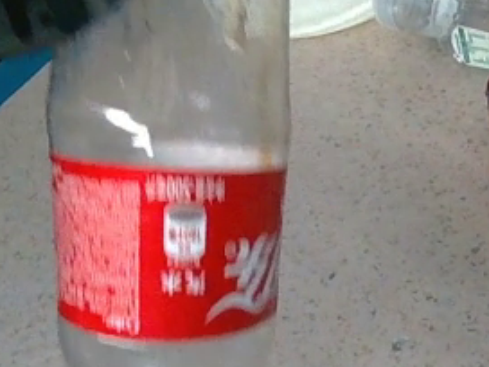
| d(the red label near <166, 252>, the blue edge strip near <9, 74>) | 0.584 m. |
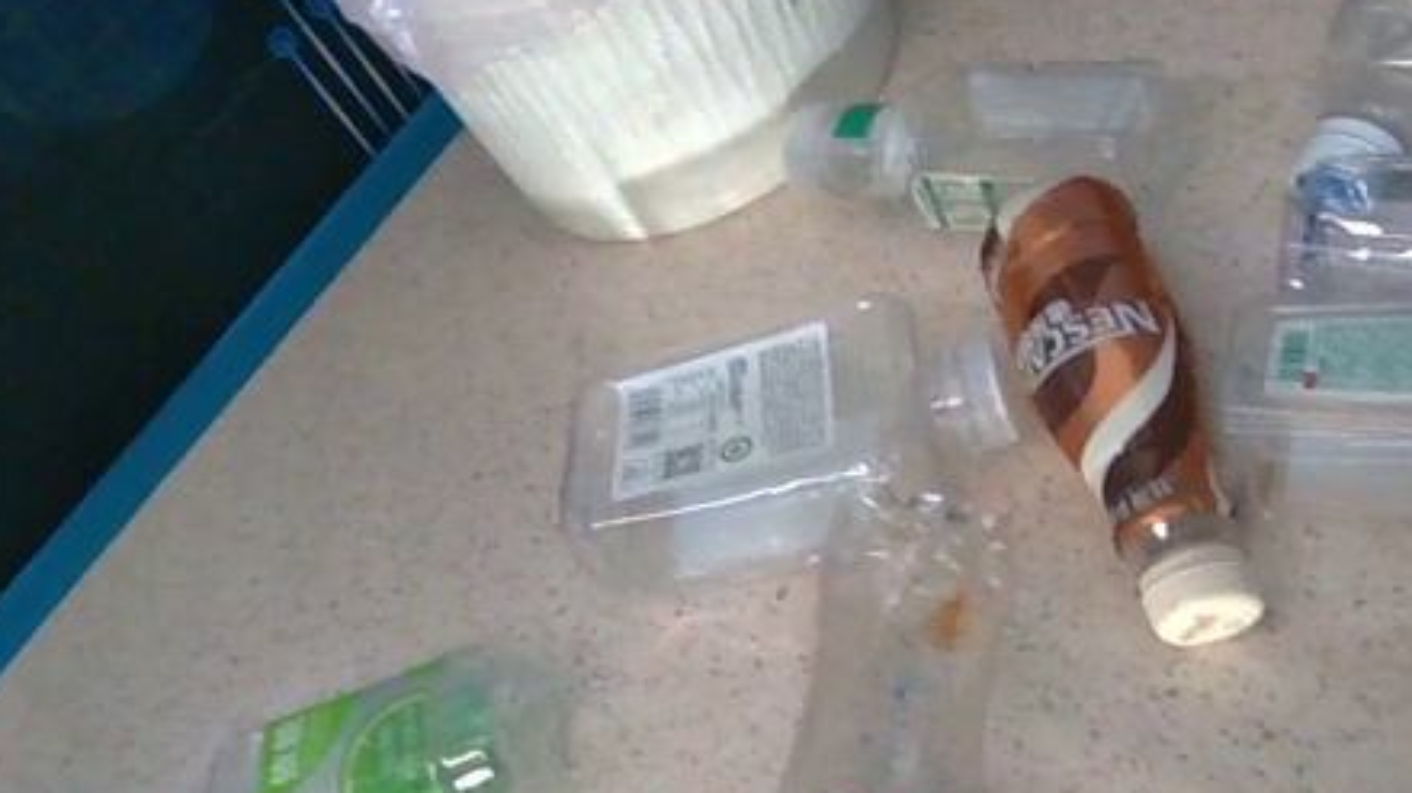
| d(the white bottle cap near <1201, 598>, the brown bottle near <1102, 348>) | 0.084 m. |
